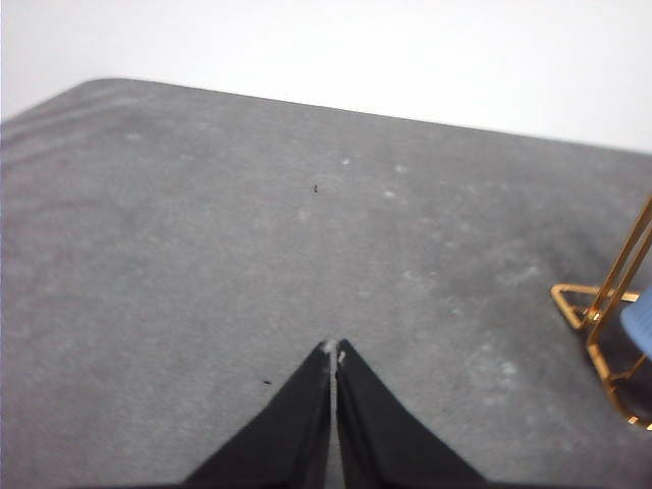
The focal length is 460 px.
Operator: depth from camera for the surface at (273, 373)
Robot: 27.0 centimetres
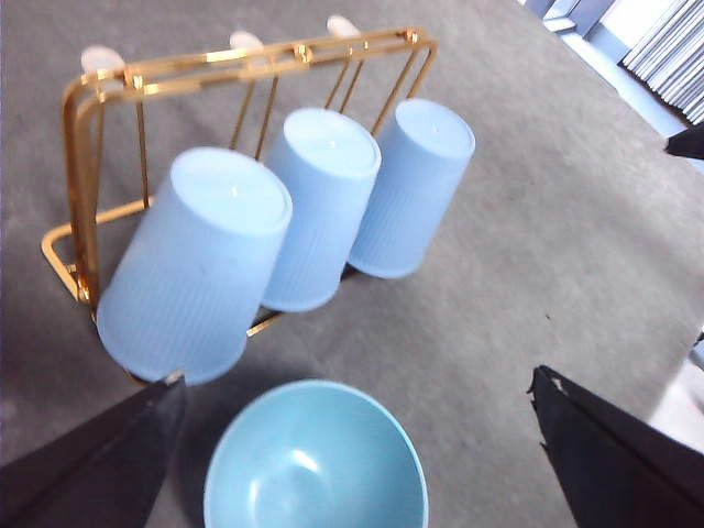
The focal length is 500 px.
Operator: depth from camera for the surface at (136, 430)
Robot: 10.0 centimetres
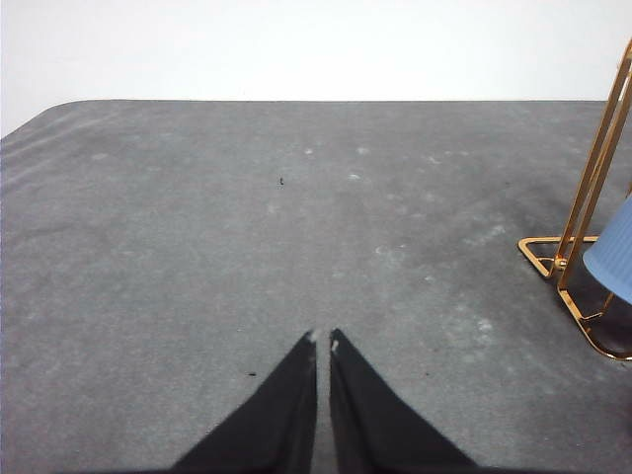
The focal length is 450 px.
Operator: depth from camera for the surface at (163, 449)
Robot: 22.4 centimetres
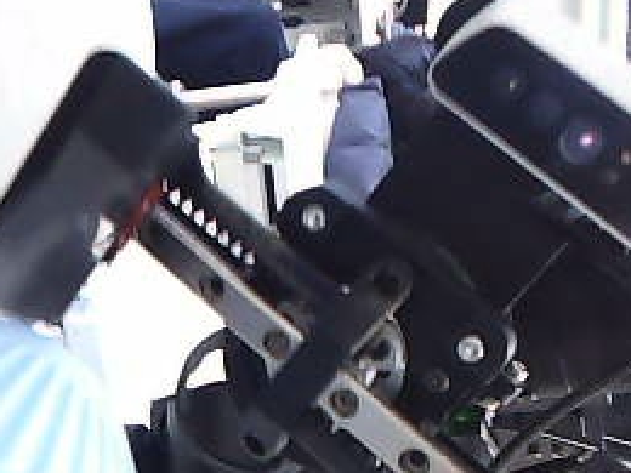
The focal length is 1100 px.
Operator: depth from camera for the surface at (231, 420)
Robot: 48.5 centimetres
